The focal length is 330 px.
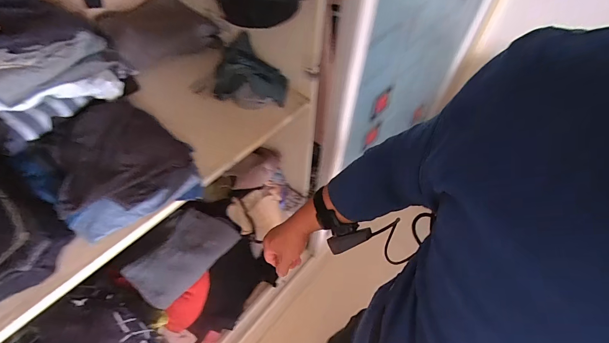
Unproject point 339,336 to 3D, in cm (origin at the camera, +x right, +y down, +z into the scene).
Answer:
(10.2, 48.1, 96.5)

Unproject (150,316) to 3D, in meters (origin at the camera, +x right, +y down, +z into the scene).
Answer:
(-0.398, 0.374, 0.852)

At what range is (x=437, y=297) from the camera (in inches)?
9.88

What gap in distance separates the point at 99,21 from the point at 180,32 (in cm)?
19.7

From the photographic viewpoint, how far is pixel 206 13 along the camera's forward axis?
888 millimetres

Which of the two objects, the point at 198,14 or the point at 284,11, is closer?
the point at 284,11

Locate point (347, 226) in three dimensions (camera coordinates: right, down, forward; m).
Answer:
(0.069, 0.088, 0.527)

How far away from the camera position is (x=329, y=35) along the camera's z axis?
2.232 feet

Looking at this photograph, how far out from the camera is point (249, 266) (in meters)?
1.142

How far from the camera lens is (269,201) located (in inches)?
44.28

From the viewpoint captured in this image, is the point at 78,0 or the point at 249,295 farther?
the point at 249,295

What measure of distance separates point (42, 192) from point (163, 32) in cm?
51.8

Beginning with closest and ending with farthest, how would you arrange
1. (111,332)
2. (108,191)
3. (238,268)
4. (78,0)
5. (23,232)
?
(23,232)
(108,191)
(111,332)
(78,0)
(238,268)

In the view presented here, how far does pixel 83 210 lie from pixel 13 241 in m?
0.111

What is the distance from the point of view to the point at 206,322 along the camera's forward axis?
102.9 centimetres

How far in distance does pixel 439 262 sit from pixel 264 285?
0.994m

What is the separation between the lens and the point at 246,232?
1.067m

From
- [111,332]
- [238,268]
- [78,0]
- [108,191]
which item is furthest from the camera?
[238,268]

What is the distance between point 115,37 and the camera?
88.2 cm

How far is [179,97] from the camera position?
84.6 cm

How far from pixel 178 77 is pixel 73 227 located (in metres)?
0.454

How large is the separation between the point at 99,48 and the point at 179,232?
522 mm

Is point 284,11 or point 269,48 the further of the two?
point 269,48
